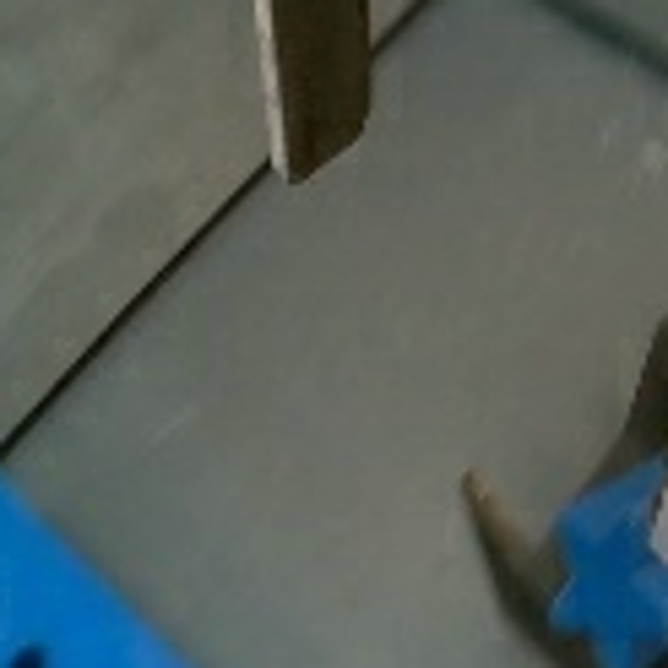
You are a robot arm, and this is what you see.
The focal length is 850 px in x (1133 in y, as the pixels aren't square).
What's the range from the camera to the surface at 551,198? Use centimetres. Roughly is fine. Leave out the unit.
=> 43
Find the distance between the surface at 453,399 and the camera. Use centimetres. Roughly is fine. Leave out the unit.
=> 39
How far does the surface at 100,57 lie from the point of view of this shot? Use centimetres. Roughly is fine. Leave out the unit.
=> 48
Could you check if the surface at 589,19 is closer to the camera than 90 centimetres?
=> yes
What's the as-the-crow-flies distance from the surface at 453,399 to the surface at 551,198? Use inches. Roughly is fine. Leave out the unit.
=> 4
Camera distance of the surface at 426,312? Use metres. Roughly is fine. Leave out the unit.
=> 0.42
